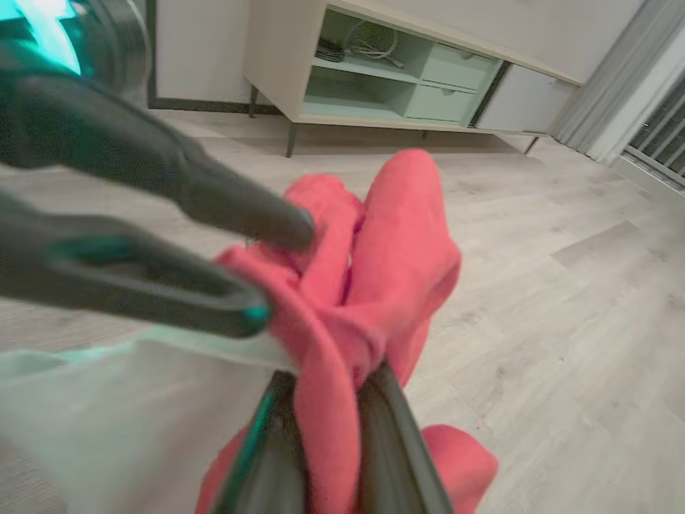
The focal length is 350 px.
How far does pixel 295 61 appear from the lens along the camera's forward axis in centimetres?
115.6

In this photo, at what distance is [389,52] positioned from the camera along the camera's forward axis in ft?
4.818

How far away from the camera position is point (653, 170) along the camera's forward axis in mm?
3215

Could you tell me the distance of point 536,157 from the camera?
2.604 m

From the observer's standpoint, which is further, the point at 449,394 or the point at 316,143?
the point at 316,143

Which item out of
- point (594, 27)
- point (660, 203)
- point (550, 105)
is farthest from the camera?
point (660, 203)

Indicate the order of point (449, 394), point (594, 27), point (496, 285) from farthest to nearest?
1. point (594, 27)
2. point (496, 285)
3. point (449, 394)

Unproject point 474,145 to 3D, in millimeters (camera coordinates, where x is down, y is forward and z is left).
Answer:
(-710, 2287, -841)

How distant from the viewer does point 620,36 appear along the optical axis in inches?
111.73

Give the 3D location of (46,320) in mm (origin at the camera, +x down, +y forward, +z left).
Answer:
(115, 610, 533)

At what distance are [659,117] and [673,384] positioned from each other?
10.228ft

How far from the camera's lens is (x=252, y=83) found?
1.374 meters

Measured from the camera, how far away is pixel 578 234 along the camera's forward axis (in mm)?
1779

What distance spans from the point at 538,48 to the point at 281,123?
6.281 ft

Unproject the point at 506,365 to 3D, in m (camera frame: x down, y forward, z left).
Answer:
(0.278, 0.921, -0.419)

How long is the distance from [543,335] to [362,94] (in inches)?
48.41

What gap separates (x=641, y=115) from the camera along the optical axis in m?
2.918

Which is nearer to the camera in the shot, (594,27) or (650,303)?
(650,303)

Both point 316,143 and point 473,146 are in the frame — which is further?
point 473,146

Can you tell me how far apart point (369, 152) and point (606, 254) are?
1227 mm

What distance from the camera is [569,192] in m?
2.248

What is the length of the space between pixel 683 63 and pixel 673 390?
9.976 ft

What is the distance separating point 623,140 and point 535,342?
2.981 meters
